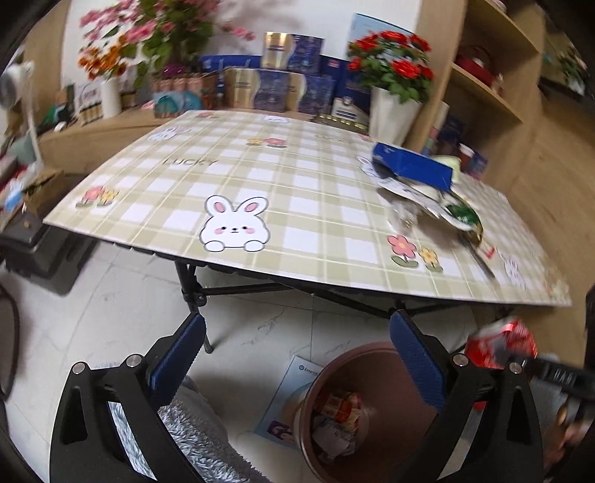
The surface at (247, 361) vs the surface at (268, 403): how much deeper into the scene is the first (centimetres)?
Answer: approx. 8.1 centimeters
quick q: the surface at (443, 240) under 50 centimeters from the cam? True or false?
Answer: true
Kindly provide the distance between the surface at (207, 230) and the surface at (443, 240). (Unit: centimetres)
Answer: approx. 31.8 centimeters
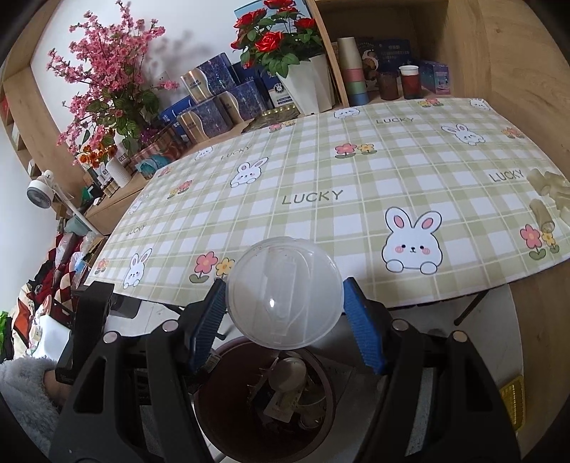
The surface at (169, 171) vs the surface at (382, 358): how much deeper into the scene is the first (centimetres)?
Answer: approx. 63.0 centimeters
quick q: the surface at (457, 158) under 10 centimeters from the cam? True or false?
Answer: false
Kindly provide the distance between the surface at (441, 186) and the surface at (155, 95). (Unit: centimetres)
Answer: approx. 128.7 centimeters
